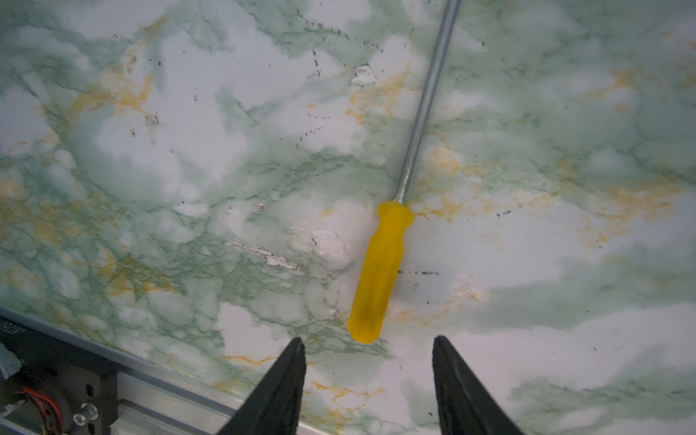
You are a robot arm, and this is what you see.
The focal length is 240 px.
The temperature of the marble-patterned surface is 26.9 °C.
Please give distance of the surface at (135,202) from the screwdriver located at (380,271). Measure in mm. Just the number. 157
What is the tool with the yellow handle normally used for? It is used for tightening or loosening screws.
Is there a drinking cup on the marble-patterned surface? No
Please tell me the depth of the screwdriver located at (380,271) as seen from the camera. Measure in mm. Just the number. 116
What's the camera's distance to the surface at (429,392) (mm)? Just the number. 143
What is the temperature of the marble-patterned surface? 26.9 °C
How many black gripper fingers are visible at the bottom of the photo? Two
